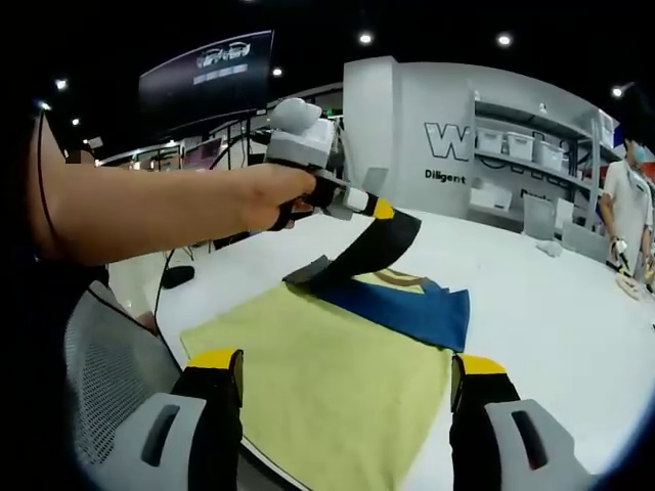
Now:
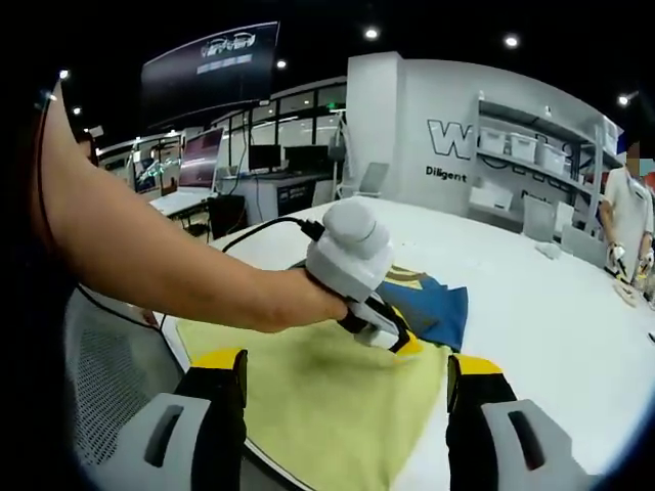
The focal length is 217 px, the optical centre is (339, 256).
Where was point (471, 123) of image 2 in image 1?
[467, 124]
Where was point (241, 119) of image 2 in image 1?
[239, 128]
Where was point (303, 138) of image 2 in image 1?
hidden
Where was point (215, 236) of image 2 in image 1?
[217, 247]
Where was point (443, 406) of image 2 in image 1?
[447, 408]
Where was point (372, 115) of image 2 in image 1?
[369, 120]
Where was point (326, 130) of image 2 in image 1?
hidden
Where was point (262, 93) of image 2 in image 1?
[258, 102]
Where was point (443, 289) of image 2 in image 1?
[445, 293]
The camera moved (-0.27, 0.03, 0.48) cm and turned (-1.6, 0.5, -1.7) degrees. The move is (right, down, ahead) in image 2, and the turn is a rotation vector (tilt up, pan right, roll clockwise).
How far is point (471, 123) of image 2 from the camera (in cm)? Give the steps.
In image 1: (467, 124)
Lens distortion: too large to triangulate
Depth by eye ≈ 187.5 cm
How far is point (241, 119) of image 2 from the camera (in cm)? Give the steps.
In image 1: (239, 128)
Lens distortion: too large to triangulate
Depth by eye ≈ 425.9 cm
